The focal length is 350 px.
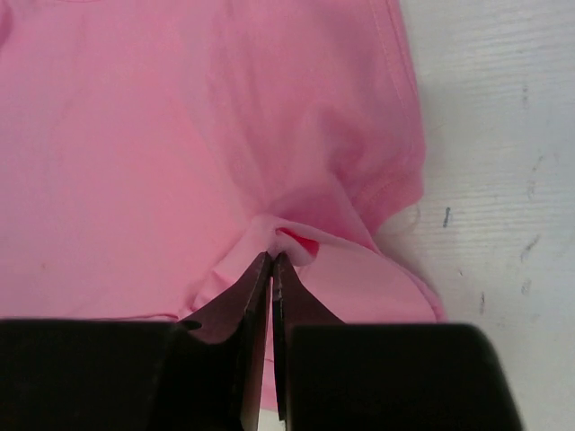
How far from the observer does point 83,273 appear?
1.039 ft

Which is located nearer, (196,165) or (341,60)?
(341,60)

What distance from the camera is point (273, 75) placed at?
19.1 centimetres

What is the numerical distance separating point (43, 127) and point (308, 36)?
211mm

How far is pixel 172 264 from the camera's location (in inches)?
10.79

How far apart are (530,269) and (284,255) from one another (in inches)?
5.63

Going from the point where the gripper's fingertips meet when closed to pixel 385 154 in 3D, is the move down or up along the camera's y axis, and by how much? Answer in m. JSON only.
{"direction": "up", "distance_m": 0.051}

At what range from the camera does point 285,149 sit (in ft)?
0.67

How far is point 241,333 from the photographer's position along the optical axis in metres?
0.07

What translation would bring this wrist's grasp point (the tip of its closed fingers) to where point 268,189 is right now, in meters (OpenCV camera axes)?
(-0.006, -0.036, 0.066)

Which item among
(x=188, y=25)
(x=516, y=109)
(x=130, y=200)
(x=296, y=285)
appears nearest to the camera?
(x=296, y=285)

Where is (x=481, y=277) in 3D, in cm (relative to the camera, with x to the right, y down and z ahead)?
(11.1, 3.3, 20.1)

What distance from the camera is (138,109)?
22.7 centimetres

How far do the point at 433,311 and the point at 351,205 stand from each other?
0.09 meters

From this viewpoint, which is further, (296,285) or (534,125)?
(534,125)

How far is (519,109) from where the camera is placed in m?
0.16

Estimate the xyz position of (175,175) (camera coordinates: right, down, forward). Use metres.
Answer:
(-0.076, -0.031, 0.239)

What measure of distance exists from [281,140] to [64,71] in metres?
0.16

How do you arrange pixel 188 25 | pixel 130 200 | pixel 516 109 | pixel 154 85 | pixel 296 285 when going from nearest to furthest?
pixel 296 285 < pixel 516 109 < pixel 188 25 < pixel 154 85 < pixel 130 200

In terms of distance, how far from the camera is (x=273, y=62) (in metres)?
0.19

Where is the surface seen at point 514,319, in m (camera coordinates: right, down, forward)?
(0.133, 0.058, 0.204)

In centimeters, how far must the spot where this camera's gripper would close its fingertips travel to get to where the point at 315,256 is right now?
6.2

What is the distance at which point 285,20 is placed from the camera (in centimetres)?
17.7

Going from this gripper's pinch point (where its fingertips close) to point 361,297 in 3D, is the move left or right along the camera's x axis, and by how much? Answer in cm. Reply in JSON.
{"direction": "right", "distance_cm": 5.3}

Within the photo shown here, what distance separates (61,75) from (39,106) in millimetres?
35

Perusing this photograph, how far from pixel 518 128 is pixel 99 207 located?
28.3 centimetres
